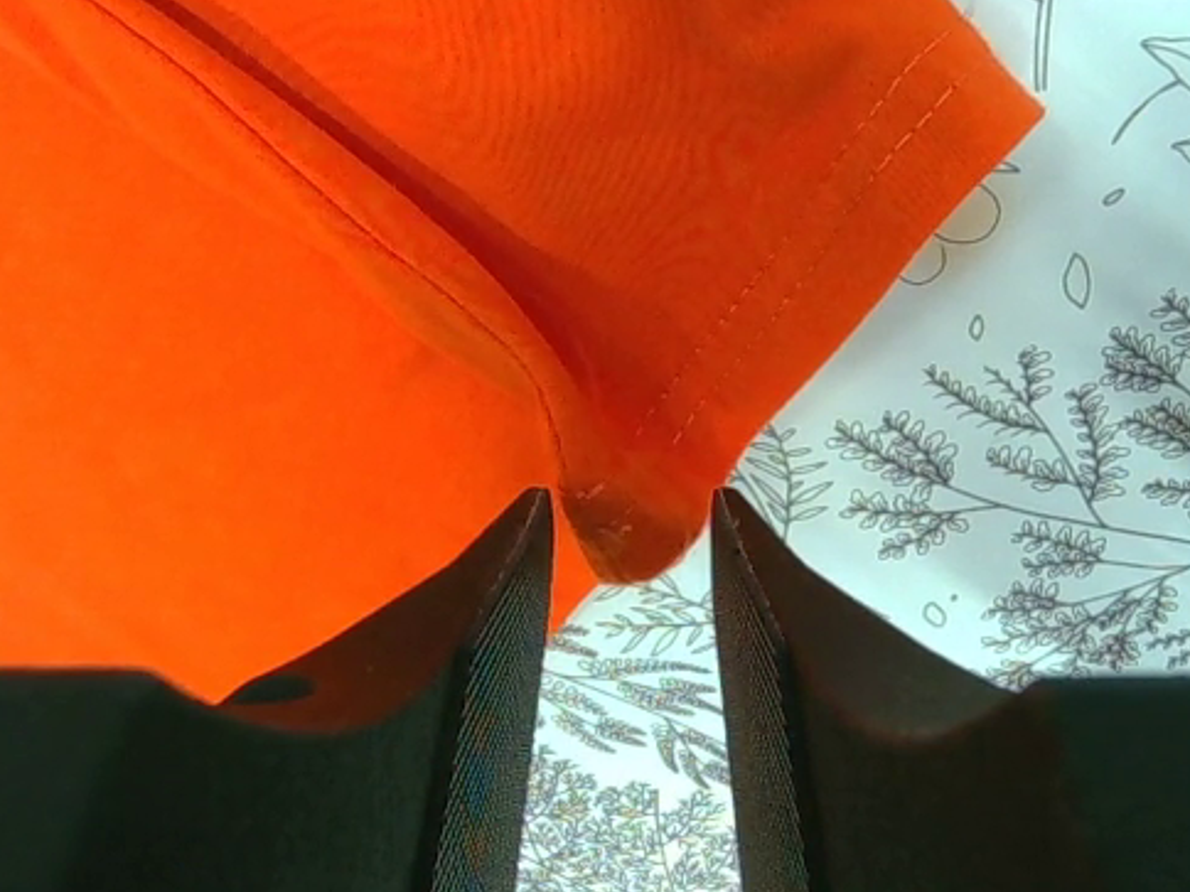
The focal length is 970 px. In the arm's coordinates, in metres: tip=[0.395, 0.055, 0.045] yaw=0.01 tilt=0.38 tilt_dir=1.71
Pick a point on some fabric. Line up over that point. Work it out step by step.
Fabric: pixel (360, 160)
Spot straight below the gripper: (637, 425)
Error right in the image ≈ -0.045 m
Error up in the image ≈ 0.045 m
Image right, in the arm's axes = (cos(yaw), sin(yaw)) = (cos(0.01), sin(0.01)) = (1.000, 0.010)
Image up, in the arm's axes = (-sin(yaw), cos(yaw)) = (-0.010, 1.000)
Move = error right · image right + error up · image up = -0.045 · (1.000, 0.010) + 0.045 · (-0.010, 1.000) = (-0.045, 0.045) m
Target = tip + move = (0.395, 0.055) + (-0.045, 0.045) = (0.350, 0.100) m
Length of the move = √((-0.045)² + 0.045²) = 0.064 m
Lined up to begin with (within 0.02 m)? 0.064 ≥ 0.02, so no
